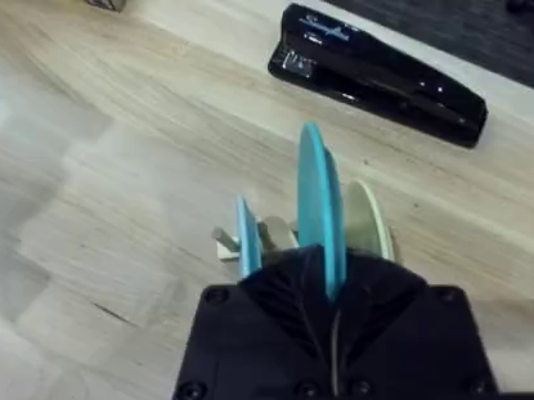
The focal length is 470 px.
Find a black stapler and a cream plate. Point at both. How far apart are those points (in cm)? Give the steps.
Black stapler: pixel (378, 75), depth ≈ 35.7 cm
Cream plate: pixel (371, 219), depth ≈ 26.2 cm
Gap across the image ≈ 11.1 cm
Depth gap = 35.7 − 26.2 = 9.5 cm
Straight-line distance = √(gap across the image² + depth gap²) = √(11.1² + 9.5²) = 14.6 cm
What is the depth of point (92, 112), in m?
0.39
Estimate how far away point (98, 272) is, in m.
0.36
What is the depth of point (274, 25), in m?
0.41
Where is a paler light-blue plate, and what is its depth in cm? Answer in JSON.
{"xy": [247, 238], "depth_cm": 25.1}
